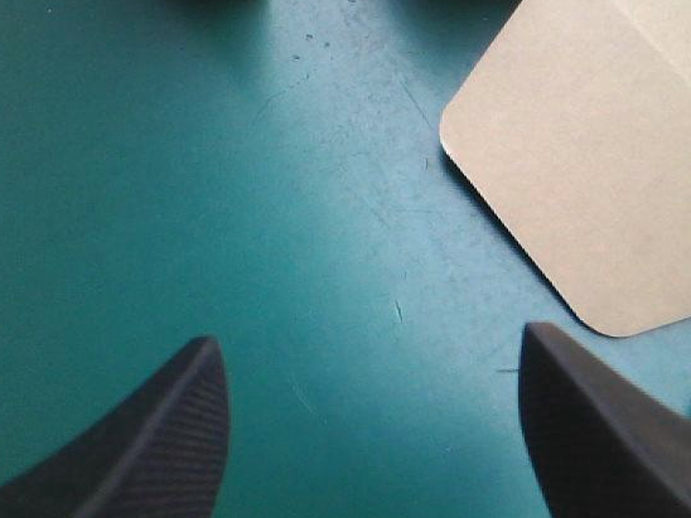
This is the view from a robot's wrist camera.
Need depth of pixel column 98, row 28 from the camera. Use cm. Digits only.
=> 32.5
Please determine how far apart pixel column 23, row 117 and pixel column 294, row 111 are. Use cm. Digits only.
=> 13.9
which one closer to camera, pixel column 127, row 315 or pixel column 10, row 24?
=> pixel column 127, row 315
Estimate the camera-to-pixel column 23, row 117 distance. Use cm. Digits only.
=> 31.8
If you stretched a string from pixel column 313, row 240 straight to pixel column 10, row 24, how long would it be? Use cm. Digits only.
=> 20.8
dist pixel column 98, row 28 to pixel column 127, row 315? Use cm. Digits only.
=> 15.4
